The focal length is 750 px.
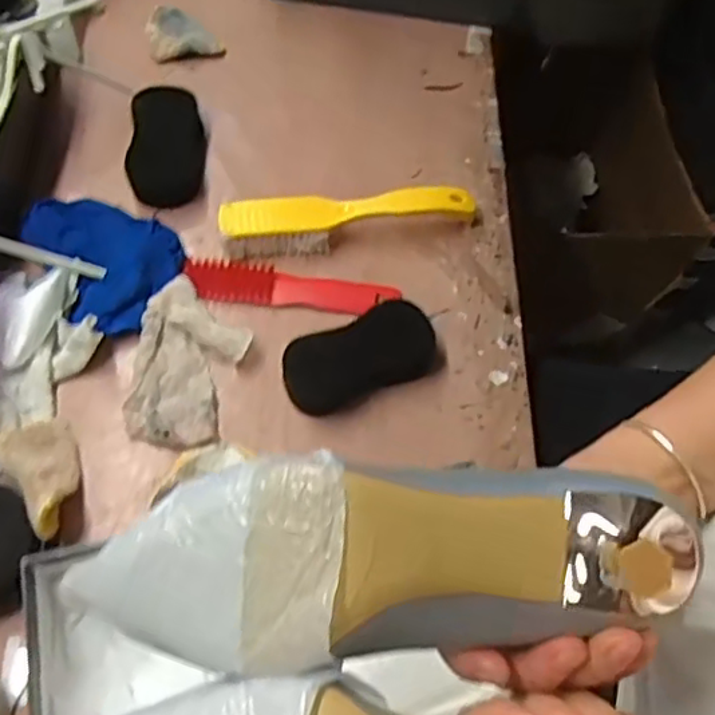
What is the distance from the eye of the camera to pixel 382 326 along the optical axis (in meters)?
0.62

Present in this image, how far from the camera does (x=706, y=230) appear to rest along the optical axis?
1.09 meters

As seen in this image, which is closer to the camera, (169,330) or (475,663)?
(475,663)

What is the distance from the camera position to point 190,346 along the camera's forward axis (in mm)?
625

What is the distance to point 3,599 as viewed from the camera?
539 mm

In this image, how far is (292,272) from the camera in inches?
26.15

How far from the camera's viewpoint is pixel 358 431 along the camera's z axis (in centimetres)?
60.6

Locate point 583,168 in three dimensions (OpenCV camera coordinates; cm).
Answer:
(43.1, -36.2, 142.8)

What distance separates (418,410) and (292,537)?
1.156 feet

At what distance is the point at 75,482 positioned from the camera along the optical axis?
56.4 cm

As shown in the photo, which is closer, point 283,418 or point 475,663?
point 475,663

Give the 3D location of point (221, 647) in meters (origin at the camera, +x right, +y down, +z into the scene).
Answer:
(-0.050, 0.107, 0.276)

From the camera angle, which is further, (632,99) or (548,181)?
(548,181)

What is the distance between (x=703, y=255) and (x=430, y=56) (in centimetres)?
71.8

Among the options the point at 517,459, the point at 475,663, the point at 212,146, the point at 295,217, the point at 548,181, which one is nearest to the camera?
the point at 475,663

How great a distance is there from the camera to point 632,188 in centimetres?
121.2

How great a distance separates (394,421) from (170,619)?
1.126 feet

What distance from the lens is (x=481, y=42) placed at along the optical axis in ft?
2.61

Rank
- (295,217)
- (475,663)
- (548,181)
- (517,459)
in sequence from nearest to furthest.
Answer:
(475,663) → (517,459) → (295,217) → (548,181)

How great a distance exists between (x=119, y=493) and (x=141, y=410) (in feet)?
0.22

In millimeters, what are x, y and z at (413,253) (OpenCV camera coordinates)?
(51, -94, 680)

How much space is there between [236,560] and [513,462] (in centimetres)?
35.7

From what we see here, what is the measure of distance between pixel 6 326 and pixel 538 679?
48.9 cm
